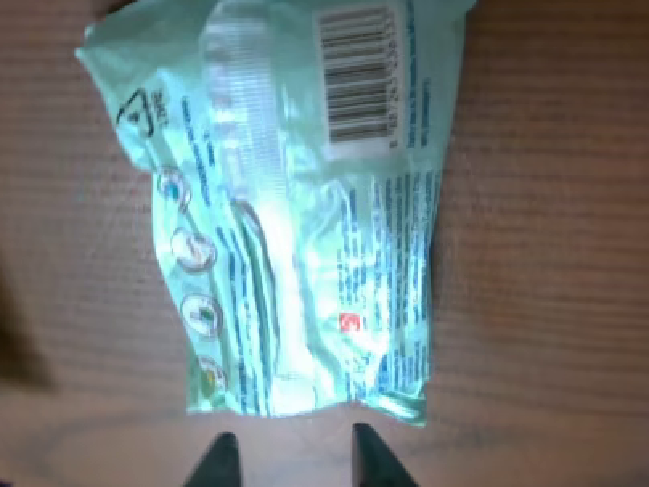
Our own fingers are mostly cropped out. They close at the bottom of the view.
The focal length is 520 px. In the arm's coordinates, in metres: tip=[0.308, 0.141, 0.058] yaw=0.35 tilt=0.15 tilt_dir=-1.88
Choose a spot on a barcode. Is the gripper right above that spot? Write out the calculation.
Barcode: pixel (359, 40)
Spot straight below the gripper: (296, 346)
Error right in the picture: about 0.010 m
Error up in the picture: about 0.068 m
Picture right, in the arm's axes = (cos(yaw), sin(yaw)) = (cos(0.35), sin(0.35)) = (0.939, 0.343)
Picture up, in the arm's axes = (-sin(yaw), cos(yaw)) = (-0.343, 0.939)
Move = error right * picture right + error up * picture up = 0.010 * (0.939, 0.343) + 0.068 * (-0.343, 0.939) = (-0.014, 0.067) m
New position = tip + move = (0.308, 0.141) + (-0.014, 0.067) = (0.294, 0.208) m
Length of the move = sqrt((-0.014)^2 + 0.067^2) = 0.068 m
Lined up (within 0.02 m)? 0.068 >= 0.02, so no
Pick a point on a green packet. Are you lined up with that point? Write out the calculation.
Green packet: pixel (280, 94)
Spot straight below the gripper: (296, 346)
Error right in the picture: about -0.004 m
Error up in the picture: about 0.058 m
Picture right, in the arm's axes = (cos(yaw), sin(yaw)) = (cos(0.35), sin(0.35)) = (0.939, 0.343)
Picture up, in the arm's axes = (-sin(yaw), cos(yaw)) = (-0.343, 0.939)
Move = error right * picture right + error up * picture up = -0.004 * (0.939, 0.343) + 0.058 * (-0.343, 0.939) = (-0.024, 0.053) m
New position = tip + move = (0.308, 0.141) + (-0.024, 0.053) = (0.284, 0.194) m
Length of the move = sqrt((-0.024)^2 + 0.053^2) = 0.058 m
Lined up (within 0.02 m)? 0.058 >= 0.02, so no
